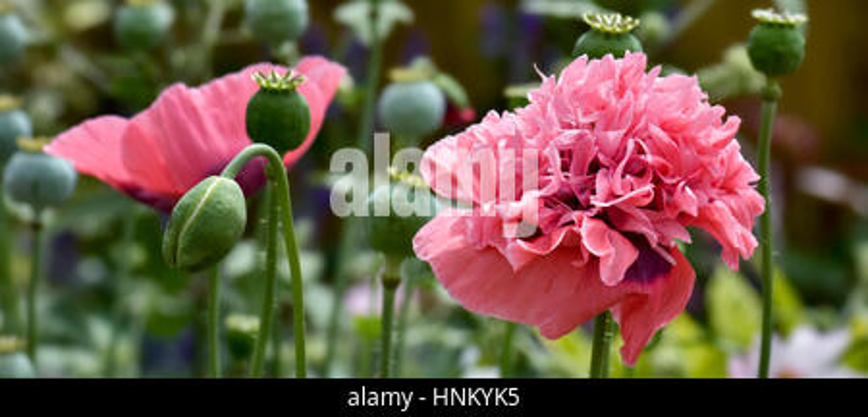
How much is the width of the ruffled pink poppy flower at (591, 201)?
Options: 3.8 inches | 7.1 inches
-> 3.8 inches
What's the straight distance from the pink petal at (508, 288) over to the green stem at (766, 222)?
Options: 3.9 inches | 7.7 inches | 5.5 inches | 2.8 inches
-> 5.5 inches
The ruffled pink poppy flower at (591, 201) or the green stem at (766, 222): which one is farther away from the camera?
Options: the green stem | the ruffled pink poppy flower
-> the green stem
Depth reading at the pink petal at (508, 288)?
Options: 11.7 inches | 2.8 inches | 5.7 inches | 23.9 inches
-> 23.9 inches
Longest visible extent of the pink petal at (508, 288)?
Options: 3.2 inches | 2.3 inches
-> 2.3 inches
